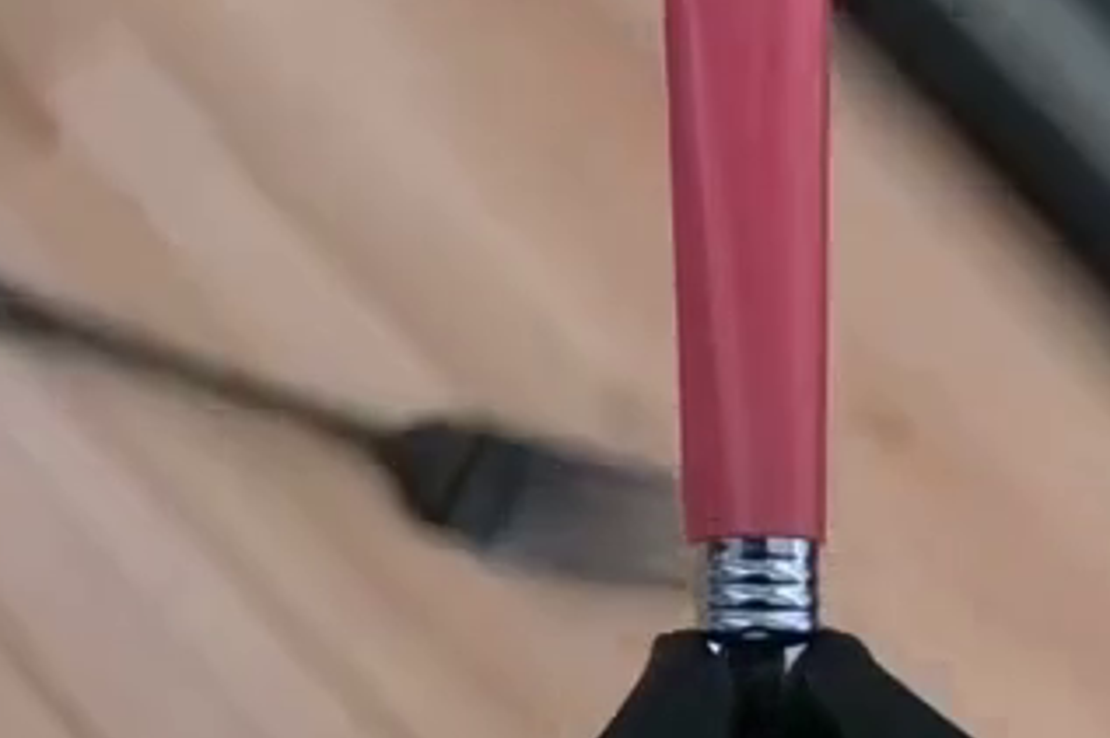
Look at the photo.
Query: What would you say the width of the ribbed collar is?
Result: 10 millimeters
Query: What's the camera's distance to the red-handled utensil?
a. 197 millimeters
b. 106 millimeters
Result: b
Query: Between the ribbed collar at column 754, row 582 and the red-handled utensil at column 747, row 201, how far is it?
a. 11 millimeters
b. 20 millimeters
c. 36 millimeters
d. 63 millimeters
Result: c
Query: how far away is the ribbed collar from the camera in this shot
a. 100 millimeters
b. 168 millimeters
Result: a
